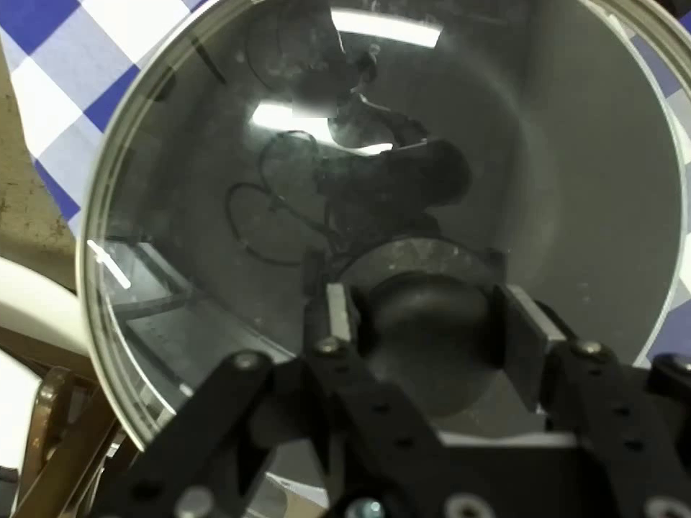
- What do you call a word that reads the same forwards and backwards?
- A word that reads the same both ways is called a palindrome.
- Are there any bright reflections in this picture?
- Yes, glare from overhead lights
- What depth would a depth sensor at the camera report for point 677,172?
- 20 centimeters
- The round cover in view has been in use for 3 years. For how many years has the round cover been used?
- It has been in use for 3 years.
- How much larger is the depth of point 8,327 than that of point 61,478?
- 17 centimeters
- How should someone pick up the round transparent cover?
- Grip the knob firmly and lift gently
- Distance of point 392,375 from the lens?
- 16 centimeters
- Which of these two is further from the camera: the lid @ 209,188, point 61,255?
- Point 61,255
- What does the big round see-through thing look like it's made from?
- It looks like clear glass with a shiny metal rim.
